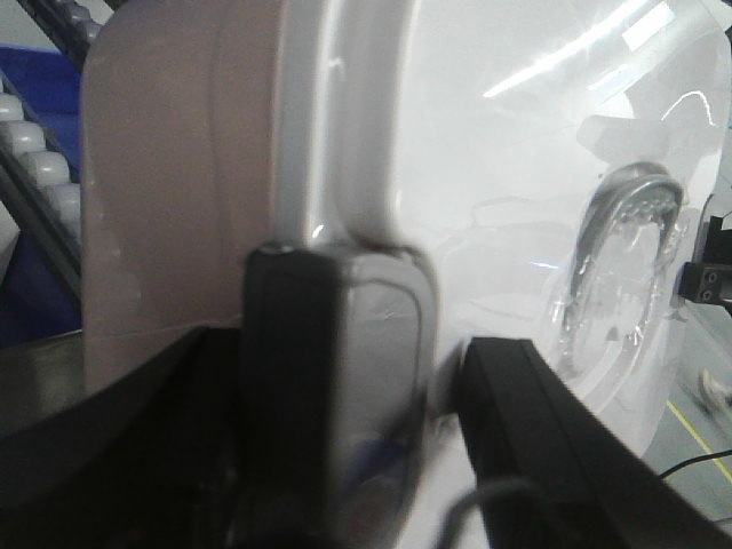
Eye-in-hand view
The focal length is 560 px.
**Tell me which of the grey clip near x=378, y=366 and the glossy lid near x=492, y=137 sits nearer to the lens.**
It's the grey clip.

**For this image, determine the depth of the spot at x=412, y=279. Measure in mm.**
Close to 96 millimetres.

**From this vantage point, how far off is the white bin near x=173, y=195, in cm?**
10.8 centimetres from the camera.

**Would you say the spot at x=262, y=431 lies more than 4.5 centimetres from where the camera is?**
yes

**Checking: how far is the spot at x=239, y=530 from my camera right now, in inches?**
Its depth is about 3.8 inches.

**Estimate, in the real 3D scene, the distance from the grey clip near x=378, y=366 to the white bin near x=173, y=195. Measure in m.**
Straight line: 0.051 metres.

